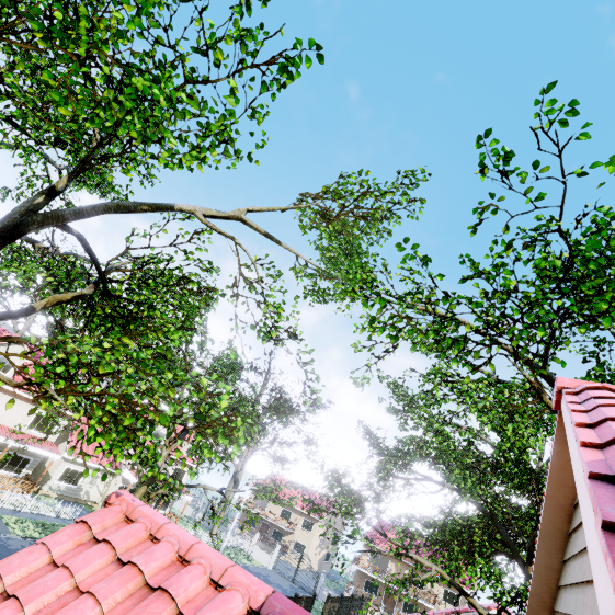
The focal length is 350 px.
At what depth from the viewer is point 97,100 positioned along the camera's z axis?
3903 mm

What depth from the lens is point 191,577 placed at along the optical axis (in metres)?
3.59

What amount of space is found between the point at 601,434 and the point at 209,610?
3.60 metres

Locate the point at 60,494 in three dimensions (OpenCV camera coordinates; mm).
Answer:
(-20332, 15617, 29184)

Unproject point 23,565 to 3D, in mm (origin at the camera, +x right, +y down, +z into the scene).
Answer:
(-3030, 2771, 3757)

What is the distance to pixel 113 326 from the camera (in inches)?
330

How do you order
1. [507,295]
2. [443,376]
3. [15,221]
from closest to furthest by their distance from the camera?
[15,221] → [507,295] → [443,376]

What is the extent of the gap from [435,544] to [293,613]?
11.4 meters

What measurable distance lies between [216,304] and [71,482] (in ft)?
104

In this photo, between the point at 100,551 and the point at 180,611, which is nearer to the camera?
the point at 180,611

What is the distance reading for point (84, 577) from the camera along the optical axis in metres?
3.66

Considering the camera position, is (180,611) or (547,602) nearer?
(180,611)

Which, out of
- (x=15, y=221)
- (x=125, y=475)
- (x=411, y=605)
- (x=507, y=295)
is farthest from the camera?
(x=411, y=605)

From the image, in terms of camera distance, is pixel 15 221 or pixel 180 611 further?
pixel 15 221

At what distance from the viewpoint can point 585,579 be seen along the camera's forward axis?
8.48 feet

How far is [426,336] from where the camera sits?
342 inches

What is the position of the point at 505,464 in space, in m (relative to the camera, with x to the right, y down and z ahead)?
(6.94, 5.49, 11.72)

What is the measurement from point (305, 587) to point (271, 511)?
1584cm

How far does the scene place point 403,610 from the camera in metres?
39.5

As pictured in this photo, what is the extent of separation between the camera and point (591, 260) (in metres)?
6.78

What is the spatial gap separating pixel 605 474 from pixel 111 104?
492cm

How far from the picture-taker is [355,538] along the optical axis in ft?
34.2

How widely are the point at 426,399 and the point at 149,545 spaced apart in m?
18.7
